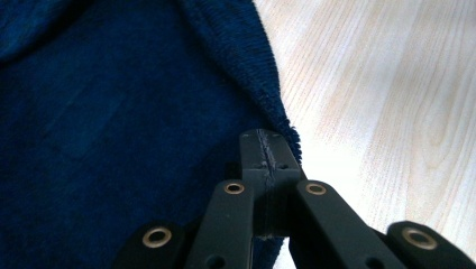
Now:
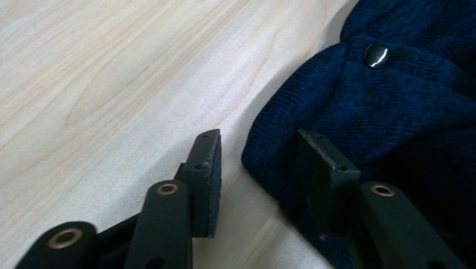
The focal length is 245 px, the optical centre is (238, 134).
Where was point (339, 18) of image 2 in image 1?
out of view
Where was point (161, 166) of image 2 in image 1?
out of view
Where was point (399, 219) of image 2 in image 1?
on the gripper
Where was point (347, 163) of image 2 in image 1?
on the gripper
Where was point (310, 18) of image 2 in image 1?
out of view
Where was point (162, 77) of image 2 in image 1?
out of view
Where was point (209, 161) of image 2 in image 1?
on the gripper
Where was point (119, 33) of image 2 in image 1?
out of view
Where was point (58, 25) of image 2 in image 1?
out of view
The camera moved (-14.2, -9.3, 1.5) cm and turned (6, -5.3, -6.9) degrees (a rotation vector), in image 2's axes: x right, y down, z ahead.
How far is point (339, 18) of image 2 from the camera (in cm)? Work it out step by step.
Same point in image 1: out of view, so can't triangulate
Depth by eye ≈ 15.2 cm
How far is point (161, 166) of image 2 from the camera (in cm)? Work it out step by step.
Same point in image 1: out of view, so can't triangulate
Depth by eye ≈ 11.2 cm
